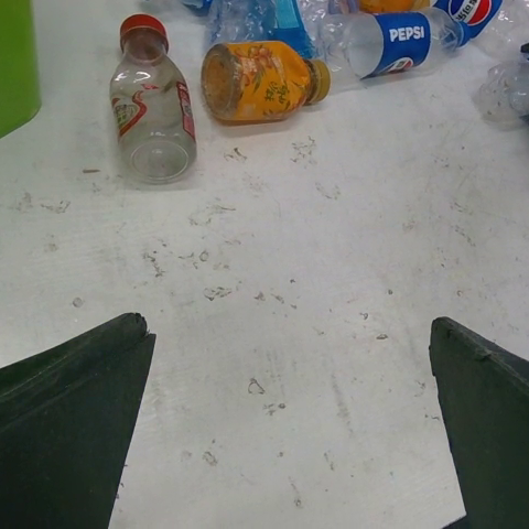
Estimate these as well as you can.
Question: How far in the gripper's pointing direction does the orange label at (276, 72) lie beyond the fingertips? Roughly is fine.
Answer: 31 cm

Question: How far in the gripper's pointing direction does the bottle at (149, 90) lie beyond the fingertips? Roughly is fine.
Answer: 25 cm

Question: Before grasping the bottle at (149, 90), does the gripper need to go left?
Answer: yes

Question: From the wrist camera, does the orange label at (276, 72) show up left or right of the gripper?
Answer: left

